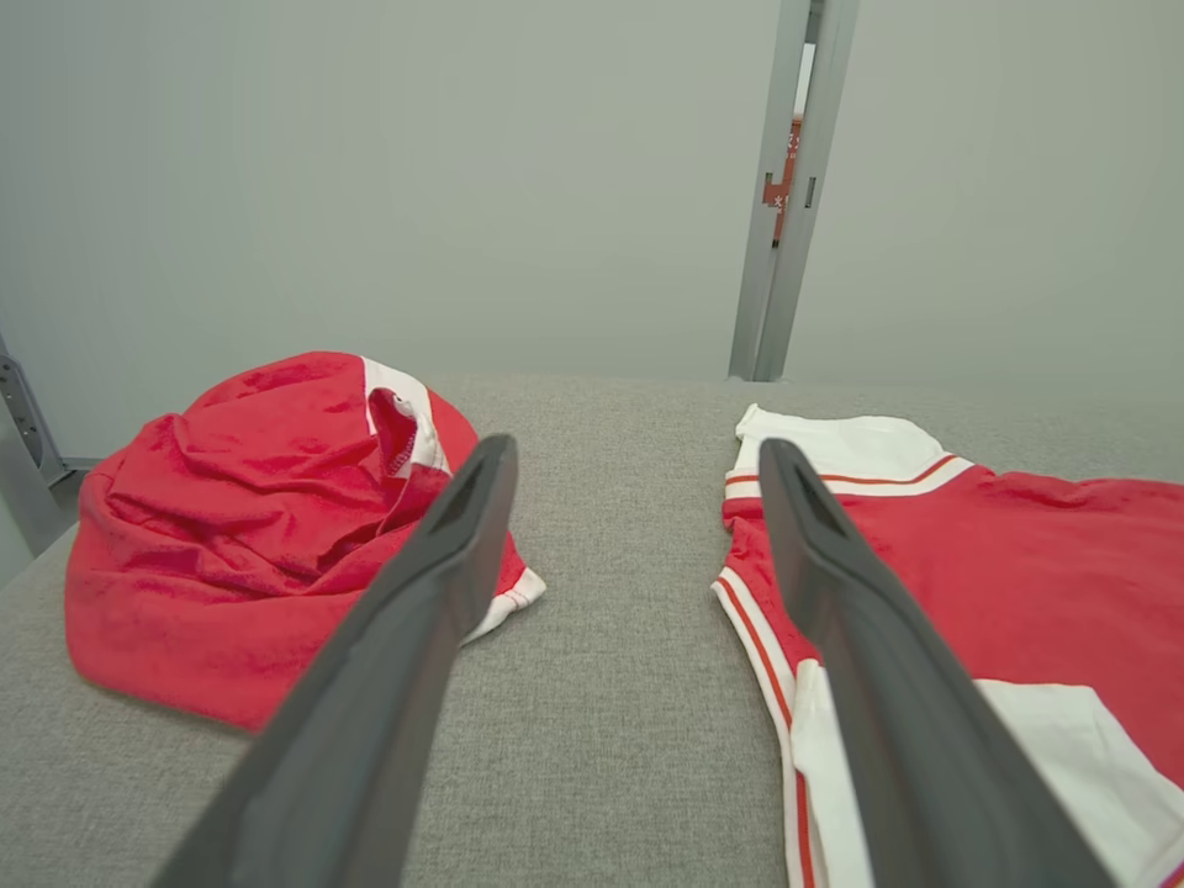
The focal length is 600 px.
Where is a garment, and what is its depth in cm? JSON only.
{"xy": [259, 501], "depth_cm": 28.4}
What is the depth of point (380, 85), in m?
0.646
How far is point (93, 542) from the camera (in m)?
0.267
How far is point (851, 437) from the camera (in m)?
0.400
